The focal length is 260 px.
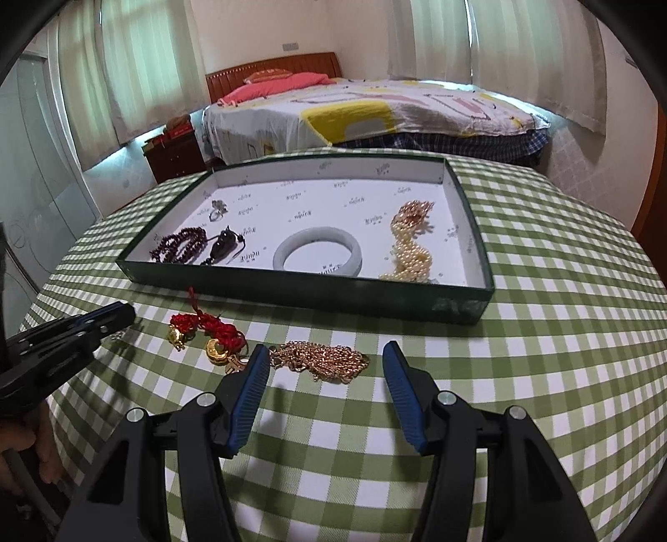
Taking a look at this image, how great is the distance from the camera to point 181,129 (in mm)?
1543

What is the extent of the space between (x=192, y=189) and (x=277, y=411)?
31.5 cm

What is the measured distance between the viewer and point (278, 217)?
259 mm

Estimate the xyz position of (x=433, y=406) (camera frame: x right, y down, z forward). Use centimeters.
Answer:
(3.6, 4.0, 7.2)

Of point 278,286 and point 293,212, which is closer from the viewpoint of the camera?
point 278,286

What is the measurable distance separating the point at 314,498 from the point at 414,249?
0.534 ft

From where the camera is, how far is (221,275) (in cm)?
16.5

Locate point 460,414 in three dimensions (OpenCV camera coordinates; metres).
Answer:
(0.043, 0.040, 0.065)

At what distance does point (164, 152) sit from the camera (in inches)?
60.88

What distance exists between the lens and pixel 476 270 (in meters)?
0.150

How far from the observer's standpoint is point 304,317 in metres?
0.169

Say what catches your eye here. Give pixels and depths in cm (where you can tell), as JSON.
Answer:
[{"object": "bed", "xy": [367, 113], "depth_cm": 45.7}, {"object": "round table", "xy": [563, 334]}, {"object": "pale jade bangle", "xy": [318, 254]}]

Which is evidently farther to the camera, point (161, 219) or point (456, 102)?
point (456, 102)

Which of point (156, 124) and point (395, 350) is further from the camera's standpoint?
point (156, 124)

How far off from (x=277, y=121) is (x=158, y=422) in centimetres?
62.4

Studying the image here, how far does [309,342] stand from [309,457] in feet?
0.227

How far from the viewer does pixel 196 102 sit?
1600 millimetres

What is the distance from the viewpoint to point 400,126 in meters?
0.495
